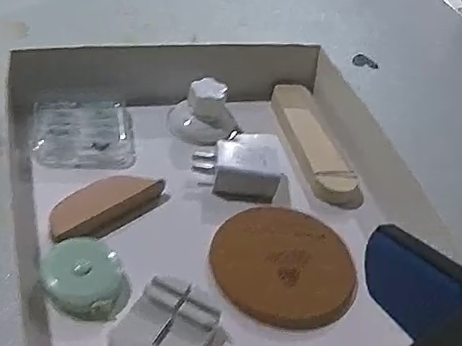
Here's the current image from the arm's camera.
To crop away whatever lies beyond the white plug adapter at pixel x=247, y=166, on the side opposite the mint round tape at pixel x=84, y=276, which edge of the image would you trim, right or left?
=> right
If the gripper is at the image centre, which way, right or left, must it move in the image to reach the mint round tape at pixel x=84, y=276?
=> left
